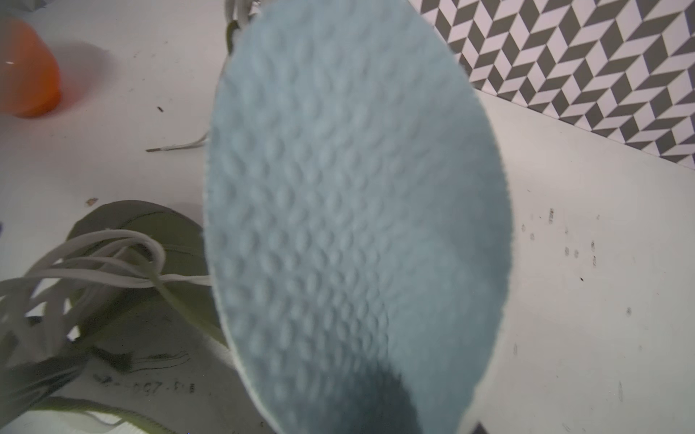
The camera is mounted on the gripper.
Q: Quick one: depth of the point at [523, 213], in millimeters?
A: 295
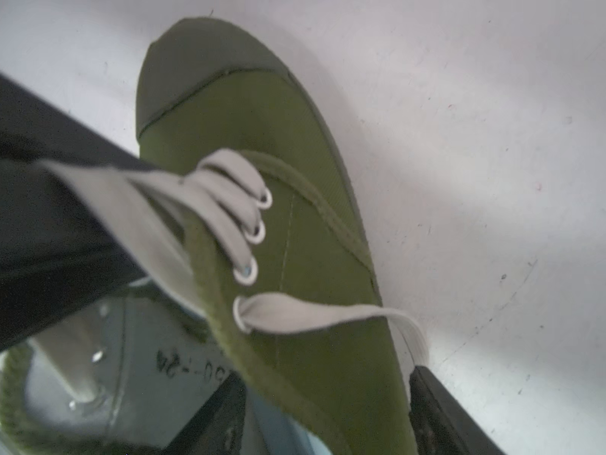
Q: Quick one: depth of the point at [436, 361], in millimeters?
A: 131
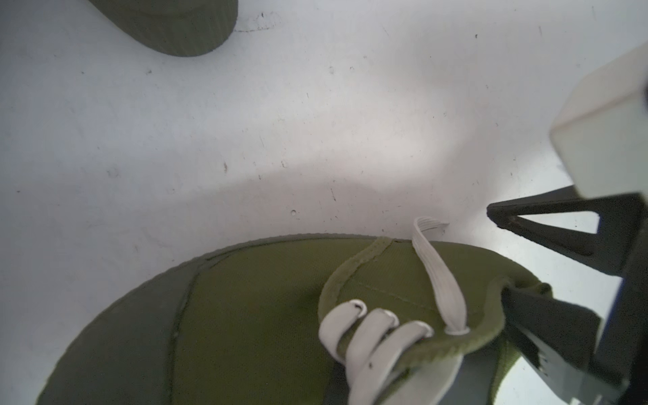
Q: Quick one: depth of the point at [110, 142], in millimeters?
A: 123
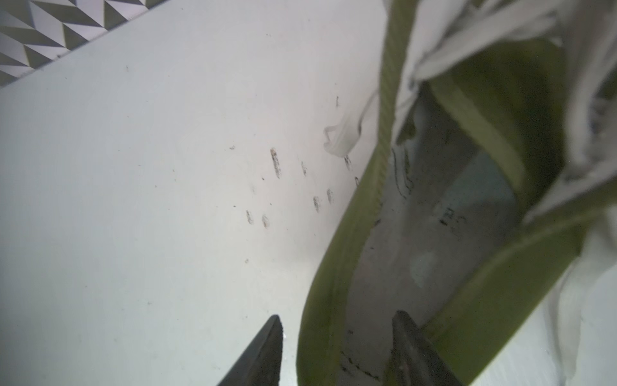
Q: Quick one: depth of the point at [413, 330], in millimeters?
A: 76
